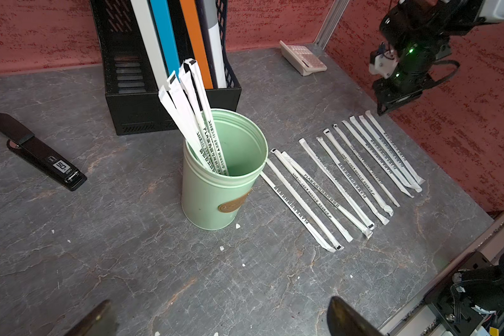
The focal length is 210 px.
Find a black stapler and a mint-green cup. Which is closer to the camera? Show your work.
Black stapler: pixel (24, 144), depth ≈ 32.9 cm
Mint-green cup: pixel (214, 194), depth ≈ 26.8 cm
Depths: 26.8 < 32.9
Answer: mint-green cup
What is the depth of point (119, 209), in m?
0.358
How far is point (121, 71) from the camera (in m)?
0.510
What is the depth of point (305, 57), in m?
0.678
